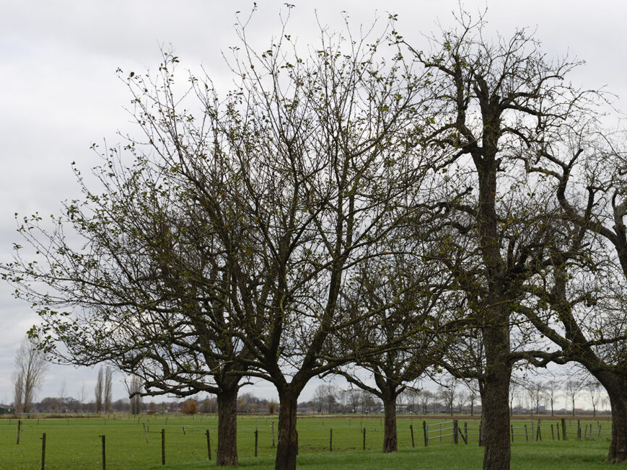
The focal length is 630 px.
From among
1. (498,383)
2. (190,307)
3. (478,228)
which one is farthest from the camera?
(498,383)

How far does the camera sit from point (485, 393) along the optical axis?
57.7 feet

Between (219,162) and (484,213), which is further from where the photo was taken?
(484,213)

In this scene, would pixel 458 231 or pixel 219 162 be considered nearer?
pixel 219 162

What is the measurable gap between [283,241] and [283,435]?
3.83m

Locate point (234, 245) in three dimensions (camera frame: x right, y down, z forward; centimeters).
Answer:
(-138, 19, 1122)

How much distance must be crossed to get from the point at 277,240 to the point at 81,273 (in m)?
3.64

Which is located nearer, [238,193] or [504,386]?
[238,193]

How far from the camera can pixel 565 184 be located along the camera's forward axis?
19.7 metres

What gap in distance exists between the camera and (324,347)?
12701mm

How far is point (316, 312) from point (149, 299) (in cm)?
297

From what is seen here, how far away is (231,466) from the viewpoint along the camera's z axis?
21.4 metres

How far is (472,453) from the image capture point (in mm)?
25754

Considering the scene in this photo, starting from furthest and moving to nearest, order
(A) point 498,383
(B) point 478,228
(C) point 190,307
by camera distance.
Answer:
(A) point 498,383 > (B) point 478,228 > (C) point 190,307

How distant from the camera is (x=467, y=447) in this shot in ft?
98.4

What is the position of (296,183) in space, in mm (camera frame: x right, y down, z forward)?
(-277, -885, 10914)

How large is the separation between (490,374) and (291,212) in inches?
370

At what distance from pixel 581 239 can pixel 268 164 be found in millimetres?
10793

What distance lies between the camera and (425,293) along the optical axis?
11.0 meters

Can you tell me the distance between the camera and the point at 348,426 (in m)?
75.1

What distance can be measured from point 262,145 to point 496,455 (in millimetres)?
11158

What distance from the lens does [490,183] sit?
52.8 ft

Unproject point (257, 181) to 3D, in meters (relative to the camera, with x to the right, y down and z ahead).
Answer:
(-1.01, -0.98, 11.62)
